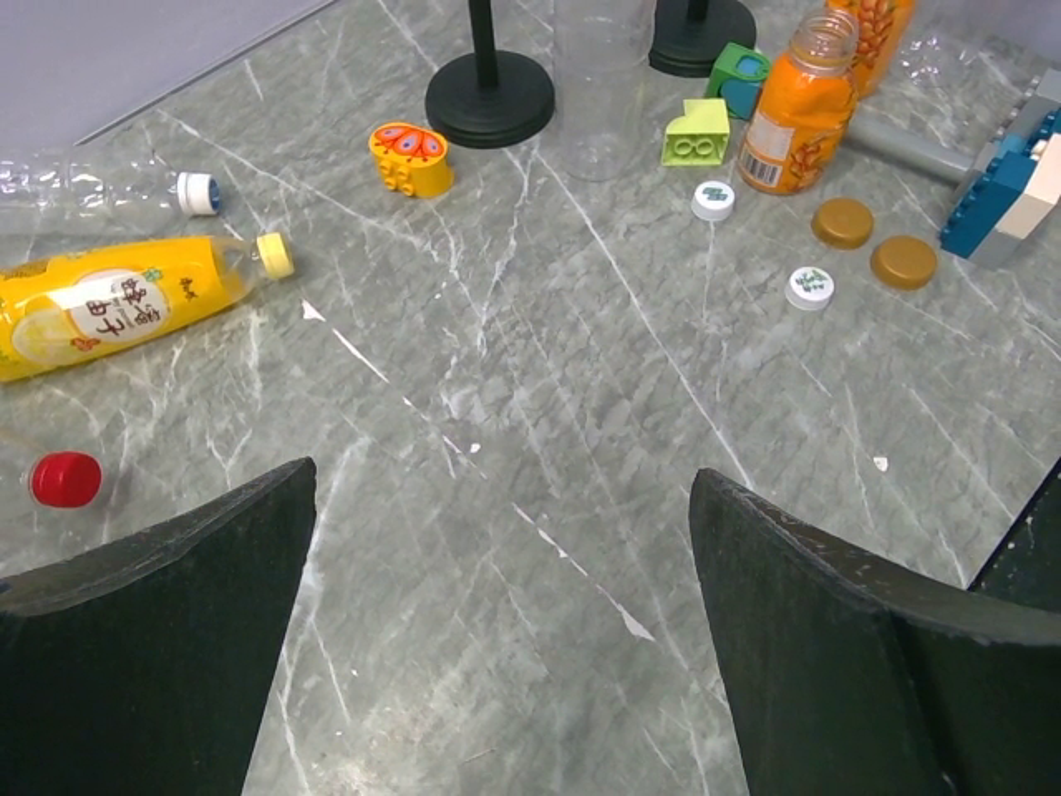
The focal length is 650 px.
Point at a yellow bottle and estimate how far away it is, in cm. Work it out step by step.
Pixel: (72, 307)
Edge pixels: (126, 245), (150, 338)
Size in the image = sqrt((150 - 126)^2 + (338 - 245)^2) = 96 px
Physical size ≈ 6.1 cm
Depth = focal length * physical size / size in the image = 650 * 6.1 / 96 = 41.3 cm
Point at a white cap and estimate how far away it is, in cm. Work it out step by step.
Pixel: (196, 189)
Edge pixels: (198, 173), (198, 214)
Size in the image = 214 - 173 = 41 px
Physical size ≈ 3.0 cm
Depth = focal length * physical size / size in the image = 650 * 3.0 / 41 = 47.6 cm
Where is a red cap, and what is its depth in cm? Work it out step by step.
Pixel: (63, 480)
Edge pixels: (66, 451), (66, 508)
Size in the image = 508 - 451 = 57 px
Physical size ≈ 3.2 cm
Depth = focal length * physical size / size in the image = 650 * 3.2 / 57 = 36.5 cm
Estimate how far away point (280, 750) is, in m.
0.33
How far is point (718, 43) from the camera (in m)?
0.55
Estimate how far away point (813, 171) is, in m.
0.47
